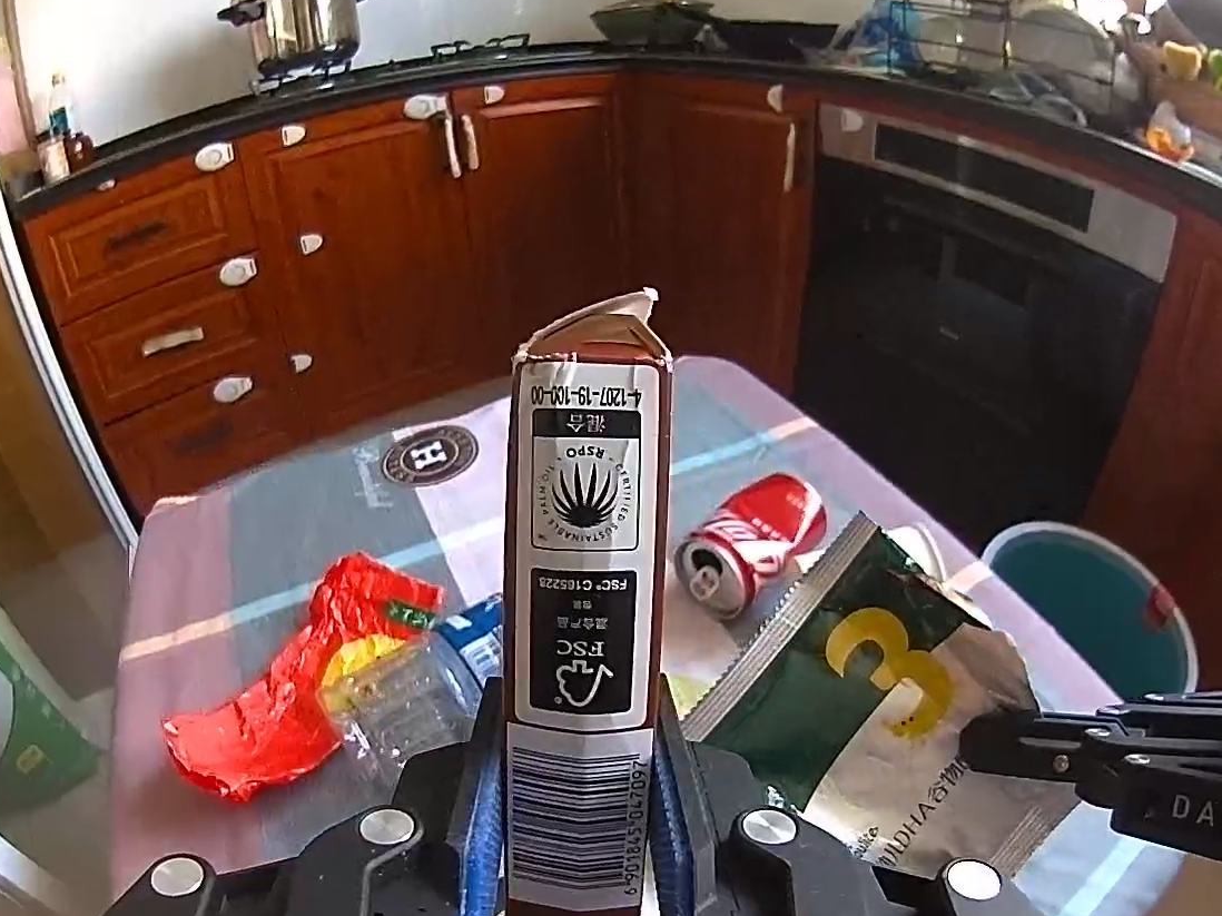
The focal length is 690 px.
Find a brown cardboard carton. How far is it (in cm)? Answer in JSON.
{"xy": [592, 381], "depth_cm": 8.4}
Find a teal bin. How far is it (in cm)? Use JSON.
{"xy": [1081, 582], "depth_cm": 52.2}
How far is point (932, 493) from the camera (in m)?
1.02
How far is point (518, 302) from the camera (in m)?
1.41
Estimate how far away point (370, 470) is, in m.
0.55
